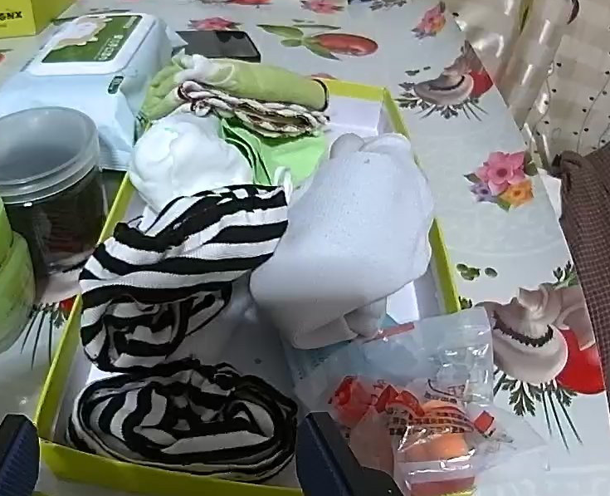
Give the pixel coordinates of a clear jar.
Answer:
(41, 191)

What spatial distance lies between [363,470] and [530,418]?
157 millimetres

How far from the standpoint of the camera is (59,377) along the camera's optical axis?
0.528 ft

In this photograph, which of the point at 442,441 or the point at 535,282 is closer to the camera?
the point at 442,441

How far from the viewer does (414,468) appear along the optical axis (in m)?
0.138

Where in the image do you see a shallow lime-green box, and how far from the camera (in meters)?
(158, 478), 0.146 meters

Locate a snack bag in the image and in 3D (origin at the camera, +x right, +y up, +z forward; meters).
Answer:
(440, 408), at (0.045, -0.049, 0.154)

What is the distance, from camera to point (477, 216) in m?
0.314

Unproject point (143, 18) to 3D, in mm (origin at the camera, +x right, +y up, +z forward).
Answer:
(-105, 165, 324)

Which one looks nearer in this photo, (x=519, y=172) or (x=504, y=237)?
(x=504, y=237)

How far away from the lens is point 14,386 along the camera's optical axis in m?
0.183

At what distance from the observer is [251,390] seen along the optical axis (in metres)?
0.167

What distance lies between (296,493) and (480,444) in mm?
60

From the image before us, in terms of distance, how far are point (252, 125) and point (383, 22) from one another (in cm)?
35.6

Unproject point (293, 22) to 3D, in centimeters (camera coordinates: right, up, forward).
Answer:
(-0.1, 25.6, 54.9)

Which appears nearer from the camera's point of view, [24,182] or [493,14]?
[24,182]

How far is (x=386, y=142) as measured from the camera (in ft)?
0.631

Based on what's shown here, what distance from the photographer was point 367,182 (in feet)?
0.566

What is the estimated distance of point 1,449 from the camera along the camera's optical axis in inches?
3.27

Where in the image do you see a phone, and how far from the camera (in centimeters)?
(220, 44), 44.7 centimeters

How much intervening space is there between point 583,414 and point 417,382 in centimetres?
11.6
